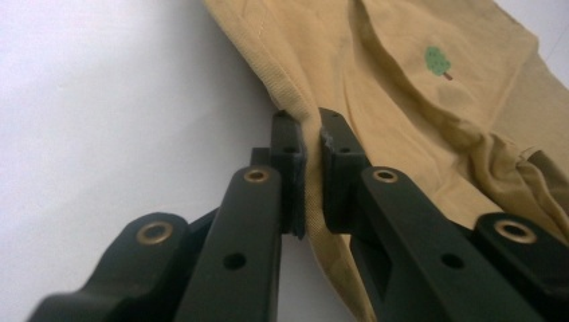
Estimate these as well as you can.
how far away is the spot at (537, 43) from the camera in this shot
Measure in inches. 10.2 in
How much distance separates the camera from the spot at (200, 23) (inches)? 7.0 in
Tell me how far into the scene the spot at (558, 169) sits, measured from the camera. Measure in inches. 6.3 in
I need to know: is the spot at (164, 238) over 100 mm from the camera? no
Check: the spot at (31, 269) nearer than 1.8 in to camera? no
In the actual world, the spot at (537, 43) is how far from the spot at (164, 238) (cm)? 34.3 cm
